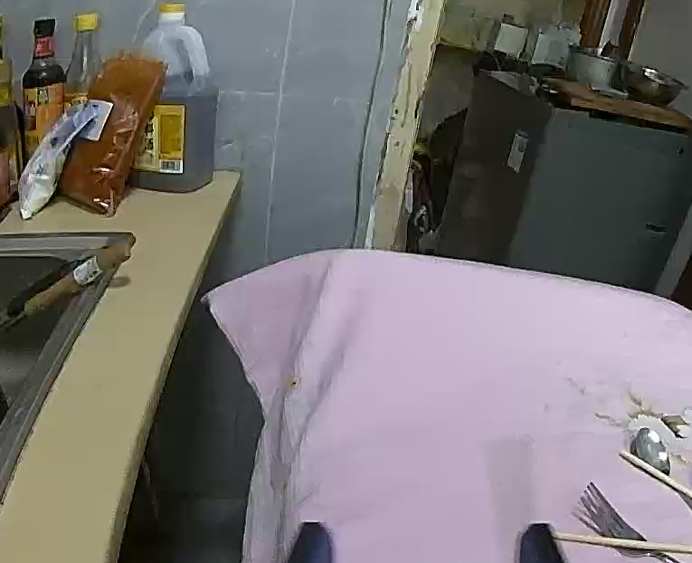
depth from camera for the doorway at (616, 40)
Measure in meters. 1.732 m
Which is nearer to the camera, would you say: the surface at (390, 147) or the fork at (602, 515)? the fork at (602, 515)
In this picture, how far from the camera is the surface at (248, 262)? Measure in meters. 0.885 m
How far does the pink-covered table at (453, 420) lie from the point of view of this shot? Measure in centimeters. 40.6 cm
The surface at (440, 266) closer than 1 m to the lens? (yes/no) yes
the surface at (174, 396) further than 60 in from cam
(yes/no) no
